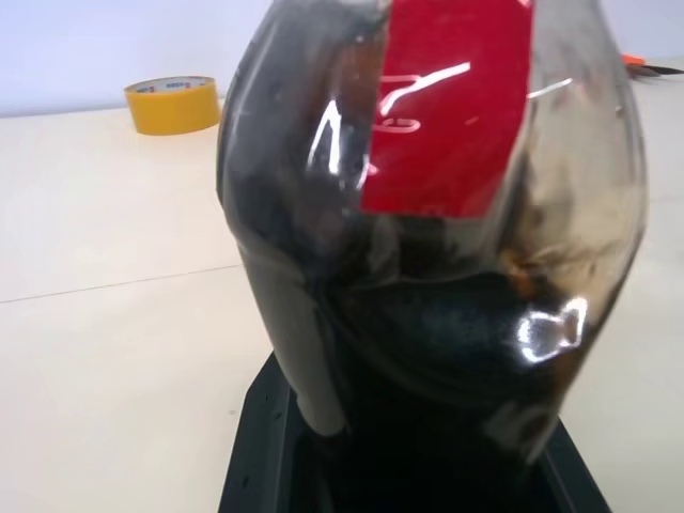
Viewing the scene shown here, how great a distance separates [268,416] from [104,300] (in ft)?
0.542

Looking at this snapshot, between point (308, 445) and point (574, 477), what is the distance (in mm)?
39

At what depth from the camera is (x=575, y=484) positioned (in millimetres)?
61

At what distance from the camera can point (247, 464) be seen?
61mm

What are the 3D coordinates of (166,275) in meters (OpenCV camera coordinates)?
(-0.088, 0.008, 0.211)

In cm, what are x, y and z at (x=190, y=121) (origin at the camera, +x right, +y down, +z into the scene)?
(-14.8, -13.5, 40.9)

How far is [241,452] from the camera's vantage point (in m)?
0.064

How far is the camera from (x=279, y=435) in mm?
61

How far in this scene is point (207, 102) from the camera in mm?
415

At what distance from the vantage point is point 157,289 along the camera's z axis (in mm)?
201

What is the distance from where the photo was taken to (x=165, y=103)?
393mm

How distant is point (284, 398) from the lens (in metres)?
0.065

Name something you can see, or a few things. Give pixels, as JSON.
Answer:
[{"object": "bottle", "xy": [428, 266]}]
